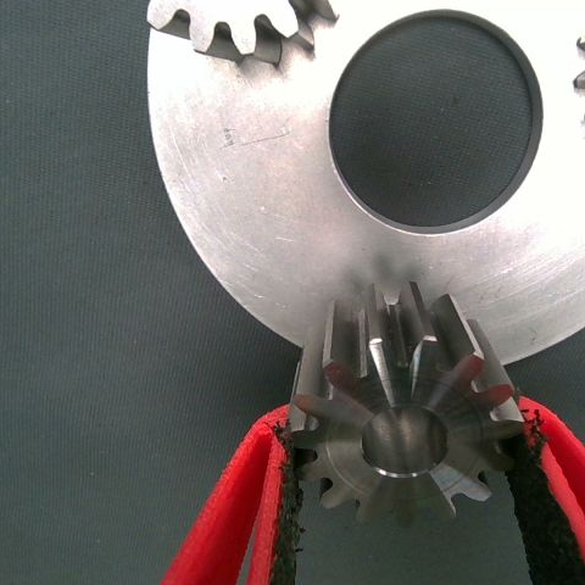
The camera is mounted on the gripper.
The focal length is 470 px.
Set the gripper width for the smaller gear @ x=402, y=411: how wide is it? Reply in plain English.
Measured across, the smaller gear @ x=402, y=411 comes to 3.8 centimeters.
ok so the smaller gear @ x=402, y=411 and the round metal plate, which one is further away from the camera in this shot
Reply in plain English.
Of the two, the smaller gear @ x=402, y=411 and the round metal plate, the farther is the round metal plate.
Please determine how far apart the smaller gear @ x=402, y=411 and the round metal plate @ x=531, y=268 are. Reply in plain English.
The distance separating the smaller gear @ x=402, y=411 and the round metal plate @ x=531, y=268 is roughly 6.3 centimeters.
